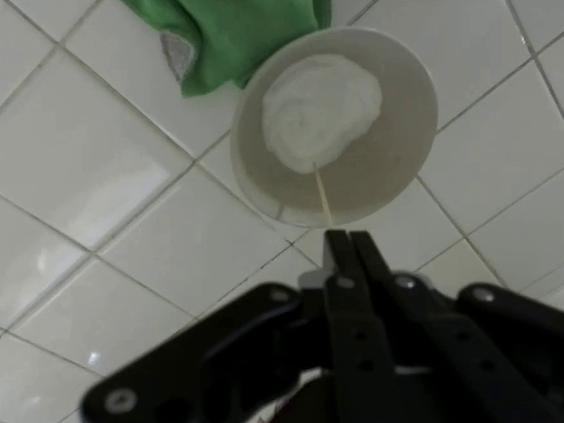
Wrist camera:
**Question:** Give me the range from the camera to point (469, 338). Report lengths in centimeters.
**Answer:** It's 9.8 cm away.

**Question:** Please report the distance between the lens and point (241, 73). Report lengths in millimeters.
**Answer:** About 286 mm from the camera.

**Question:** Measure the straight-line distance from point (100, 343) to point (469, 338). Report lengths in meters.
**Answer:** Approximately 0.392 m.

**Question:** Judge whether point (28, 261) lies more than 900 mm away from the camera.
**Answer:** No

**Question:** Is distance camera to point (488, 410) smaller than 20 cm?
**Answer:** Yes

